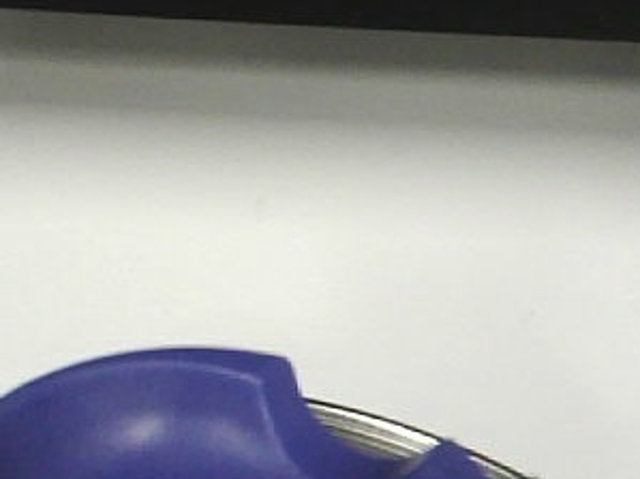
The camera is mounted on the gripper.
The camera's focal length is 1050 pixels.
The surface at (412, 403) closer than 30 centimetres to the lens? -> Nope
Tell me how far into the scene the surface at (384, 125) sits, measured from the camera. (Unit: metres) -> 0.365 metres
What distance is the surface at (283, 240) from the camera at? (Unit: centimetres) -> 37.6 centimetres
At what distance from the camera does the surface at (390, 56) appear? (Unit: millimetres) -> 357 millimetres
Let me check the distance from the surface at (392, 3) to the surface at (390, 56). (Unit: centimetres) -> 7.5 centimetres
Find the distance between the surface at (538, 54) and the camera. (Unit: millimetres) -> 362 millimetres
